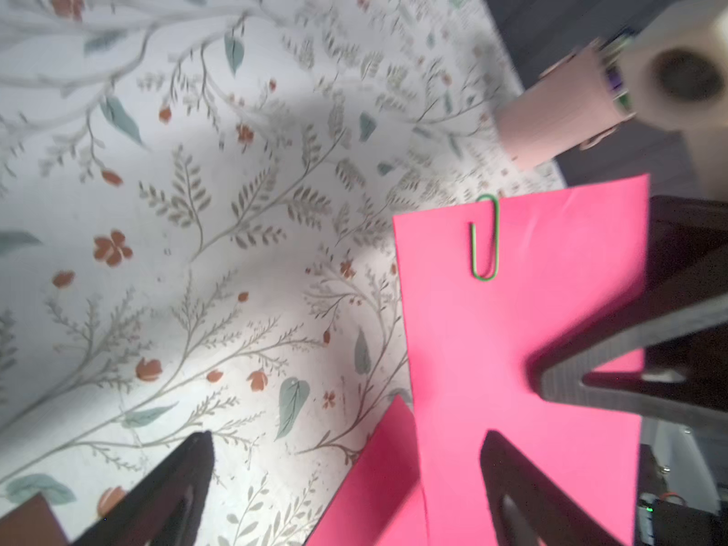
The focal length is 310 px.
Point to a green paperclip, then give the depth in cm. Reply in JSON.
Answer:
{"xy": [486, 242], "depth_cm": 11.3}

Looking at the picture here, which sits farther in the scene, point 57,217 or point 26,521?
point 57,217

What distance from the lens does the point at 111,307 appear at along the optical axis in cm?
14.3

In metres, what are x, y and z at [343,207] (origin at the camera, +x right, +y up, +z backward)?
(-0.017, 0.049, -0.245)

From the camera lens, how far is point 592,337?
0.405ft

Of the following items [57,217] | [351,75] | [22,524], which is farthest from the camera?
[351,75]

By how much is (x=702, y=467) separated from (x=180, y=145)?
93.1 cm

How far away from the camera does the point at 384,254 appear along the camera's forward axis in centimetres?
26.0

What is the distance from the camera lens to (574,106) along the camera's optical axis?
369mm

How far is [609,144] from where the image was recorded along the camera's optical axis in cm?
53.6

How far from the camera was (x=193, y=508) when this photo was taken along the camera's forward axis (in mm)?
81

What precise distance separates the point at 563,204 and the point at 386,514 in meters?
0.20

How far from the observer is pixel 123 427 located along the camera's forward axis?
0.14 m

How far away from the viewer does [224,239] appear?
0.601 ft

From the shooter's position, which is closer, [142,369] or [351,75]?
[142,369]

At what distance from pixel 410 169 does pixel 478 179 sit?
0.12m

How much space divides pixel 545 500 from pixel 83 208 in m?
0.21

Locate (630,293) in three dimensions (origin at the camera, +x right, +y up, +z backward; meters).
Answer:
(0.105, -0.008, -0.129)
